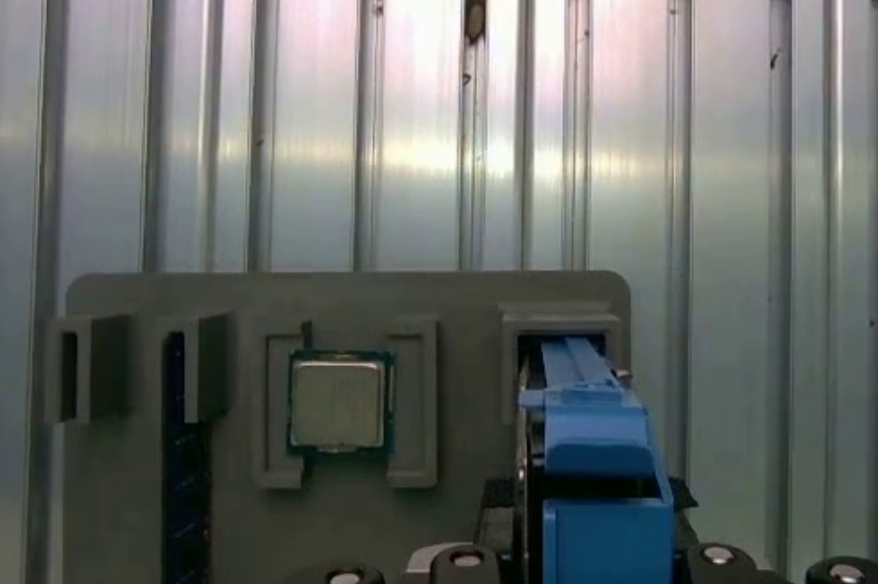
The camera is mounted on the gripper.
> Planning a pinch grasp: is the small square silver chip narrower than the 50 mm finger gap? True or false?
True.
